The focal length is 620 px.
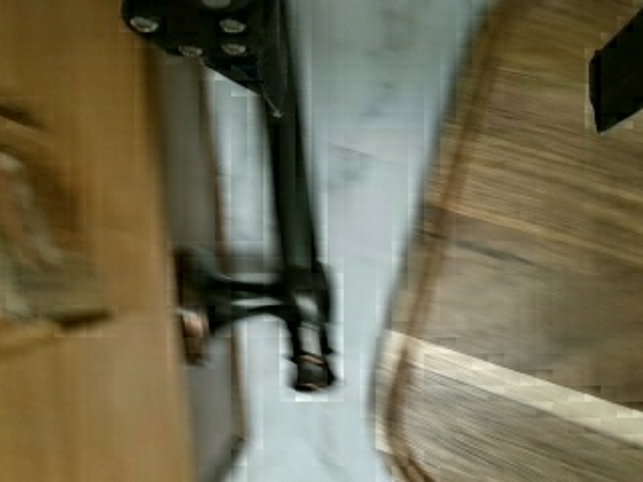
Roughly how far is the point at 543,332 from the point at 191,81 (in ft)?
0.755

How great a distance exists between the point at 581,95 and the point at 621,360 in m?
0.145

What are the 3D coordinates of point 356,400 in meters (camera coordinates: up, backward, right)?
(-0.091, -0.355, 0.020)

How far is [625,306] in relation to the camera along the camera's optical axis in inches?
13.27

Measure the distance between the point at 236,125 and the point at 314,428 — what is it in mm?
181

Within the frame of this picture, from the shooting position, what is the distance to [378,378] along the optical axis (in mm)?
341

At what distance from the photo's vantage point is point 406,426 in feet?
1.116

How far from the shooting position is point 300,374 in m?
0.276

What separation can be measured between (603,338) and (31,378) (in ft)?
0.921

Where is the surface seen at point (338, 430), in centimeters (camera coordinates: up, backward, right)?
(-10.9, -35.6, 1.0)

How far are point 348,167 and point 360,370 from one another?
0.117 metres

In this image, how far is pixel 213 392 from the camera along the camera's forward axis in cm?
29.2

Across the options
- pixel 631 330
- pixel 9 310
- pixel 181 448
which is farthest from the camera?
pixel 631 330

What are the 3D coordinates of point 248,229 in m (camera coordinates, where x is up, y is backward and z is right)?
(0.006, -0.357, -0.042)

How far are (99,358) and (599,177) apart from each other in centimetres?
26.9

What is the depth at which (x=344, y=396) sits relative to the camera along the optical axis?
35.6 centimetres

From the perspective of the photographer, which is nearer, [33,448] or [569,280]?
[33,448]

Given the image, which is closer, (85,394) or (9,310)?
(9,310)

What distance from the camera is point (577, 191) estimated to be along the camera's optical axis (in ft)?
1.113

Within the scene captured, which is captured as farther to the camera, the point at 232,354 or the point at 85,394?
the point at 232,354

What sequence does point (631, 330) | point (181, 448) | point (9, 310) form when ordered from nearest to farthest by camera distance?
point (9, 310)
point (181, 448)
point (631, 330)

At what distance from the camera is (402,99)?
35.6cm

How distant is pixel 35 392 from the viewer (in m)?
0.235
